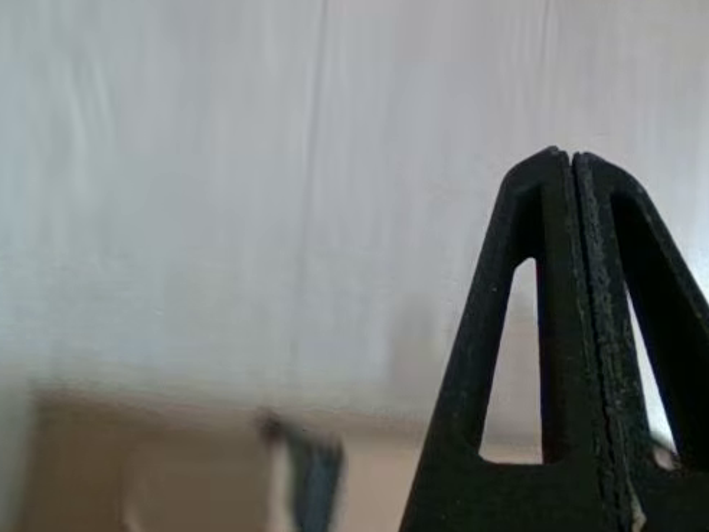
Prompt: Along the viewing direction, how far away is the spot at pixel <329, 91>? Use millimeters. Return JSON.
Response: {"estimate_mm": 424}

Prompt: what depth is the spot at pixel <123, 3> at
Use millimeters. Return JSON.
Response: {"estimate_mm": 340}

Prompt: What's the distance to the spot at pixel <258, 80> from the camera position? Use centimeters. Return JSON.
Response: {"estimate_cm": 39.2}

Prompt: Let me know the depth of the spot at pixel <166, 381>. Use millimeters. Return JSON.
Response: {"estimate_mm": 371}

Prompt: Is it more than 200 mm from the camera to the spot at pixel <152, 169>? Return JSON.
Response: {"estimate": true}

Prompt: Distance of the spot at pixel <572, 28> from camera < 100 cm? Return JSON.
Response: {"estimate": true}

